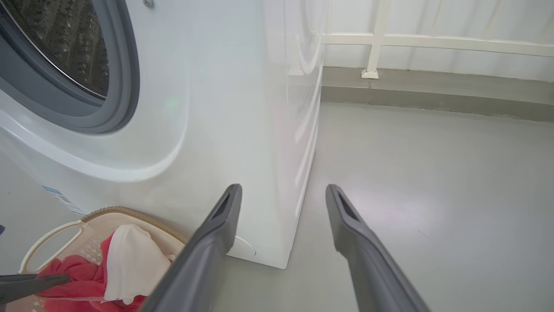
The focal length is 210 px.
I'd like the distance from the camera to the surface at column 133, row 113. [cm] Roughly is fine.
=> 24 cm
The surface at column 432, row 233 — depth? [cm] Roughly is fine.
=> 45 cm
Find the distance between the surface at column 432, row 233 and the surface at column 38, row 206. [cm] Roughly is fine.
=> 104 cm
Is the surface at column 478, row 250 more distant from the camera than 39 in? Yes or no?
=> No
